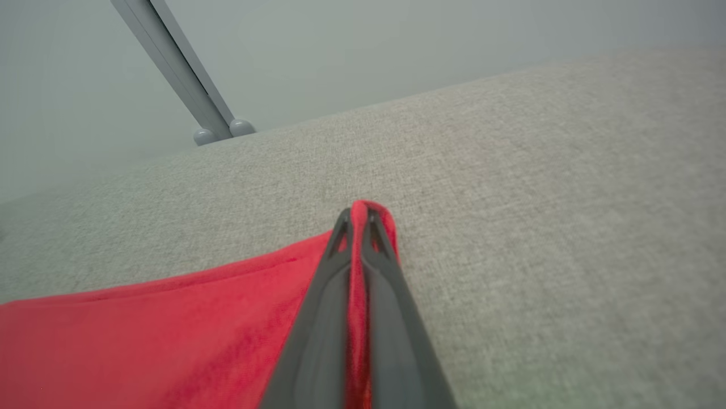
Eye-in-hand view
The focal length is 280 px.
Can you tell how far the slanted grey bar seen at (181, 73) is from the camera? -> 42.7cm.
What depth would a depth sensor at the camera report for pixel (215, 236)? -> 13.5cm.
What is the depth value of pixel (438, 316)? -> 8.8cm.
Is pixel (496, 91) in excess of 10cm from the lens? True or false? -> True.
